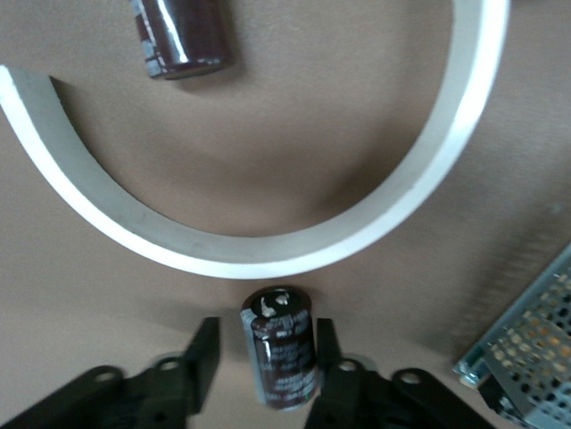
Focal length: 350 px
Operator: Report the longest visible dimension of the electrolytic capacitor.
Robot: About 53 mm.
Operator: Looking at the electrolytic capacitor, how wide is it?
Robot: About 27 mm.
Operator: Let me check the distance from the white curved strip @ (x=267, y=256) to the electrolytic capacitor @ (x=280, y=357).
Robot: About 42 mm.
